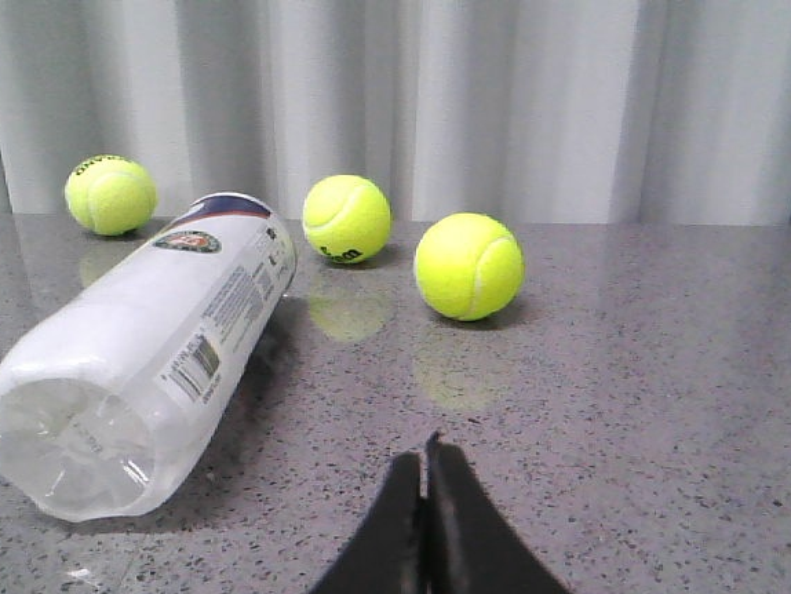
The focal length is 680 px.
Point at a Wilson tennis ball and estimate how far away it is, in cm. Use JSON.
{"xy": [109, 189], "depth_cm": 54.7}
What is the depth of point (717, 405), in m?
0.338
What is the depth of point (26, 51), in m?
0.590
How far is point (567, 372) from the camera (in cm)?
36.7
